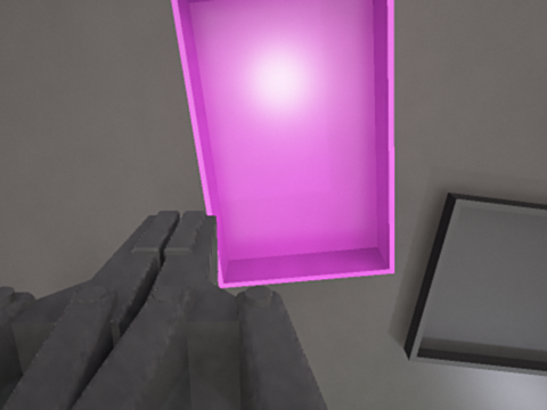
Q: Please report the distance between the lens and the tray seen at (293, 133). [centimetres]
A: approximately 28.2 centimetres
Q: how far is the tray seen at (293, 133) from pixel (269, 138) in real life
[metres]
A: approximately 0.017 metres
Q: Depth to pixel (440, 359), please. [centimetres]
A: approximately 33.1 centimetres
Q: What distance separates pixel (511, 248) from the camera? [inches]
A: approximately 12.2 inches
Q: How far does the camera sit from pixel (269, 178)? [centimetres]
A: approximately 29.3 centimetres
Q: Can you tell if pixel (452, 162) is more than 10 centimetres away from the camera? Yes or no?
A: yes
